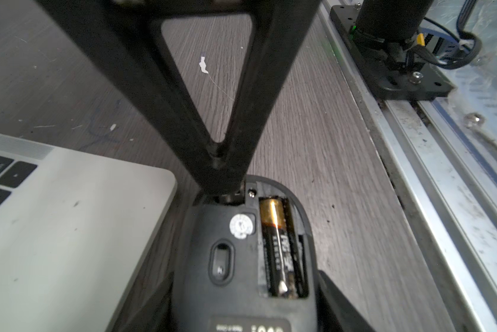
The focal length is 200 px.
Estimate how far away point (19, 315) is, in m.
0.086
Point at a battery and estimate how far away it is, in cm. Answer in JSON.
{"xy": [278, 246], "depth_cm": 8.0}
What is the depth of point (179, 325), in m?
0.066
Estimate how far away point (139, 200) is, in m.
0.118
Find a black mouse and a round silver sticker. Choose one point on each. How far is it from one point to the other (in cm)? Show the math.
Black mouse: pixel (204, 295), depth: about 7.0 cm
Round silver sticker: pixel (241, 226), depth: about 8.3 cm
Difference in the image plane: about 2.3 cm
Depth difference = 8.3 - 7.0 = 1.3 cm
Straight-line distance = sqrt(difference in the image plane^2 + depth difference^2) = sqrt(2.3^2 + 1.3^2) = 2.6 cm
